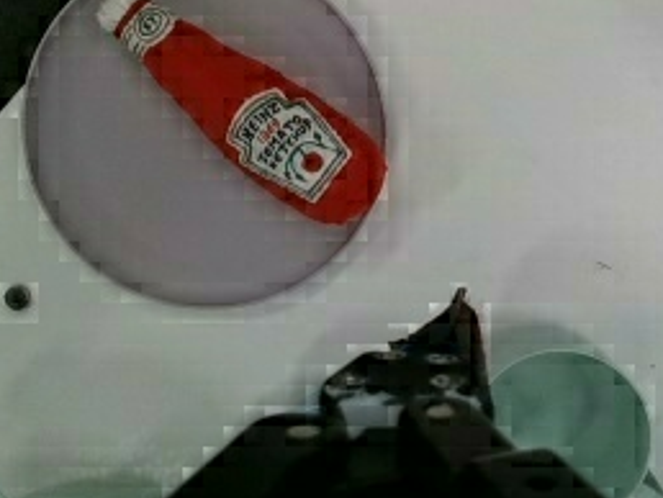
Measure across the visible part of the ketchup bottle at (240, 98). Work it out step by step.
Actual span ≈ 6.2 cm
Edge pixels: (211, 138), (266, 64)
Span in the image = √((266 − 211)² + (138 − 64)²) = 92 px
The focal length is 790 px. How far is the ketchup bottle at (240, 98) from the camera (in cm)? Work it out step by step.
Distance from the camera = focal length × actual span / span in the image = 790 × 6.2 / 92 = 53.2 cm
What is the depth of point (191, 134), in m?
0.557
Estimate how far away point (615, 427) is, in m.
0.559
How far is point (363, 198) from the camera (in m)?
0.542
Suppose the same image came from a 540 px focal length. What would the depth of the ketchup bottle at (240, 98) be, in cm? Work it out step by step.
Distance from the camera = focal length × actual span / span in the image = 540 × 6.2 / 92 = 36.4 cm
